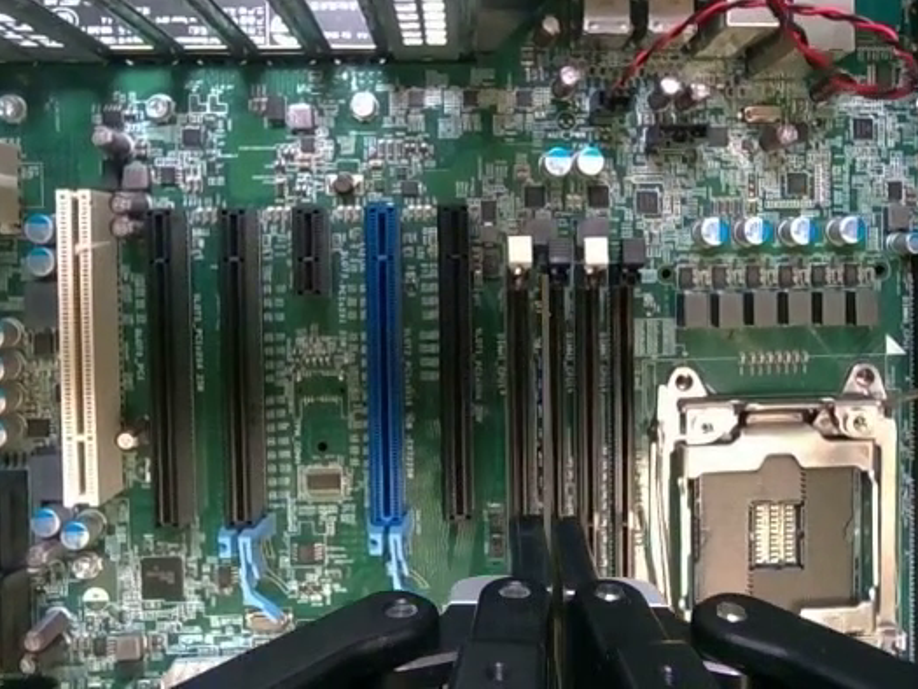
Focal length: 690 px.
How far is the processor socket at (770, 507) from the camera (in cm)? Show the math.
Actual size ~ 7.0 cm
Edges: (671, 510), (895, 505)
Apparent size = sqrt((895 - 671)**2 + (510 - 505)**2) = 224 px
Distance from the camera = focal length * actual size / apparent size = 690 * 7.0 / 224 = 21.6 cm
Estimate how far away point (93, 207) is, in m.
0.183
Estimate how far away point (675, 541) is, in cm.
20.4
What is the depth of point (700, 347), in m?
0.206
